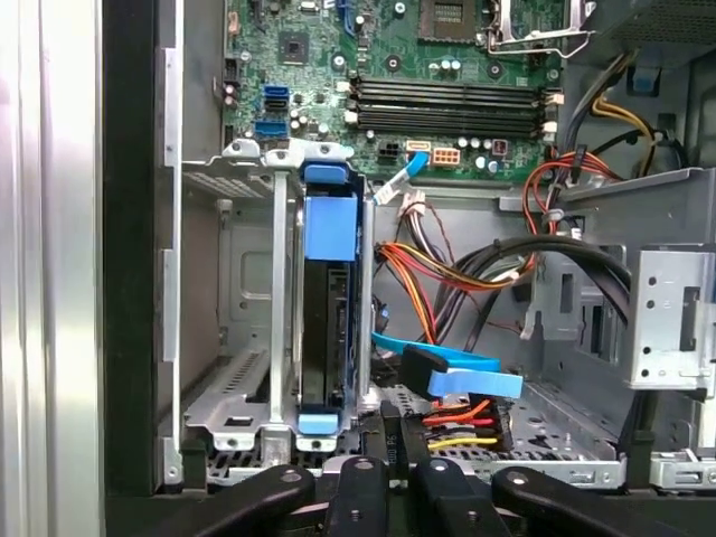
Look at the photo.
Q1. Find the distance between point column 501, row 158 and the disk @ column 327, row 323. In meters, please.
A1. approx. 0.210 meters

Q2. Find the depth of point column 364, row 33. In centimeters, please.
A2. approx. 31.7 centimeters

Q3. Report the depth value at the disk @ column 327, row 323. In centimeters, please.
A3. approx. 19.2 centimeters

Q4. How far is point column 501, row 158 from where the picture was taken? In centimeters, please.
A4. approx. 32.7 centimeters

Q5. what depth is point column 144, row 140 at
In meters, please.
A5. approx. 0.163 meters

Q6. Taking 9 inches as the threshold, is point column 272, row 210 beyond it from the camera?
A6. yes

